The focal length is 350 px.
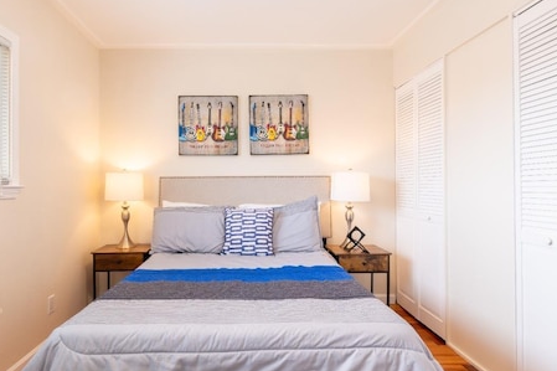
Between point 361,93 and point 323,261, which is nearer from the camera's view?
point 323,261

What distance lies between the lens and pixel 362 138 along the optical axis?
12.0 ft

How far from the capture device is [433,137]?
302 centimetres

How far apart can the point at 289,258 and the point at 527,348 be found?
1473 mm

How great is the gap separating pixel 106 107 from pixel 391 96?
2.88 m

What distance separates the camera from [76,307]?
2.94m

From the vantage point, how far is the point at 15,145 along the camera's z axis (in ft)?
6.81

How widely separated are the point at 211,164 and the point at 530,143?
8.18ft

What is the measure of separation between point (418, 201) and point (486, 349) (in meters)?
1.24

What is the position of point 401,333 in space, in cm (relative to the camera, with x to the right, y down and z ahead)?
(49, 60, 149)

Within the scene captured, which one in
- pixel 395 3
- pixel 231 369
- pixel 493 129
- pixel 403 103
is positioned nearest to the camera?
pixel 231 369

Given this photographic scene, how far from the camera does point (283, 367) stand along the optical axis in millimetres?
1395

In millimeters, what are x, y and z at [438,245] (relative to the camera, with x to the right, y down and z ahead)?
(1252, 471, 2952)

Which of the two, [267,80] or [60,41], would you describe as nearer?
[60,41]

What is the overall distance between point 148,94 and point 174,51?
0.51m

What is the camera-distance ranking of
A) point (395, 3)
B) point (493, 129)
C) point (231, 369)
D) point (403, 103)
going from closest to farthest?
point (231, 369)
point (493, 129)
point (395, 3)
point (403, 103)

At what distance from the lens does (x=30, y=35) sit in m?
2.24

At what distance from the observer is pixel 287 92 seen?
11.7 ft

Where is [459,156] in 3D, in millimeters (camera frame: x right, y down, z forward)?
(1296, -208, 2708)

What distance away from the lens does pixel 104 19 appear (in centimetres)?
282

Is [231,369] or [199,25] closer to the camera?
[231,369]

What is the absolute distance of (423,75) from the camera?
3163mm

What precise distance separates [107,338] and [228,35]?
2738 millimetres
